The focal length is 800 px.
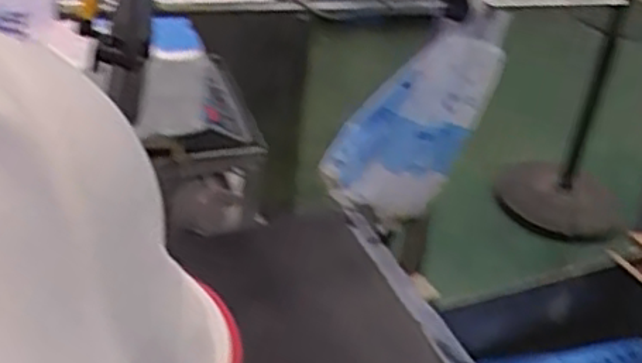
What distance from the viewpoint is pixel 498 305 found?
972 millimetres

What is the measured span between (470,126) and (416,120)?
0.113 metres

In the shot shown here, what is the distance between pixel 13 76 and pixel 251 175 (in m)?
1.169

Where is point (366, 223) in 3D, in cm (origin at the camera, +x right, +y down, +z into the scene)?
(5.7, 5.4, 101.8)

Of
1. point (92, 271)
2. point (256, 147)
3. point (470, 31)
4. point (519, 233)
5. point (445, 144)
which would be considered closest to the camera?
point (92, 271)

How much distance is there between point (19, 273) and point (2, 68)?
53mm

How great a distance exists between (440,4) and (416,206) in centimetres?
30.7

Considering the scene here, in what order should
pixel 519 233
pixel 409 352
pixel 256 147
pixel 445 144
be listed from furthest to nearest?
pixel 519 233 → pixel 256 147 → pixel 445 144 → pixel 409 352

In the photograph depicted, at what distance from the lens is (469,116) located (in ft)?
3.471

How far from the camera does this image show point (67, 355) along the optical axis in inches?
8.62

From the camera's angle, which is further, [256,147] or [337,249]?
[256,147]

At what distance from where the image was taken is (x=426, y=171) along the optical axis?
1060 millimetres

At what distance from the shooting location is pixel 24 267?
203 mm

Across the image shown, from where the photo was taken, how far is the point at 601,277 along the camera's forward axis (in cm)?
101.0

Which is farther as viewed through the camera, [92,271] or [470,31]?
[470,31]

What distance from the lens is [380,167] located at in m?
1.036

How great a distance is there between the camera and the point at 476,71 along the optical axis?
1.019 m

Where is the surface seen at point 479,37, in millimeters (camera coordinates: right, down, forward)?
(193, -175, 971)

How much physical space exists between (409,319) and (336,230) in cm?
17.2

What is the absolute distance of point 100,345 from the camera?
0.761 feet

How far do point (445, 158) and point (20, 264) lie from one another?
0.891 m

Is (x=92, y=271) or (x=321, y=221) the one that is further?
(x=321, y=221)

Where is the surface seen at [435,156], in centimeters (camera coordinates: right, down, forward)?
(14.9, -3.3, 104.3)
